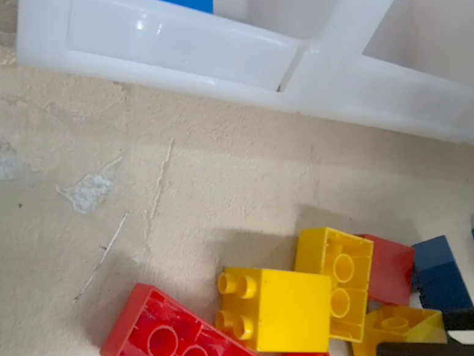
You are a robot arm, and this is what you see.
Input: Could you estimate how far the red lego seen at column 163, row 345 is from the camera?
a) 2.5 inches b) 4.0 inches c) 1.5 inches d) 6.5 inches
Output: d
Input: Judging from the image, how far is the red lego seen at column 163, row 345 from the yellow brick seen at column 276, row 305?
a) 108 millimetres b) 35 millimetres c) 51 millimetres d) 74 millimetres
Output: c
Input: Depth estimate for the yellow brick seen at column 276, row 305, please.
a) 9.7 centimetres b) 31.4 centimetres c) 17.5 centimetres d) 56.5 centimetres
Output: c
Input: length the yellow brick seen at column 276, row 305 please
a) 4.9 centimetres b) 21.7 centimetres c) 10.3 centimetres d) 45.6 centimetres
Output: a
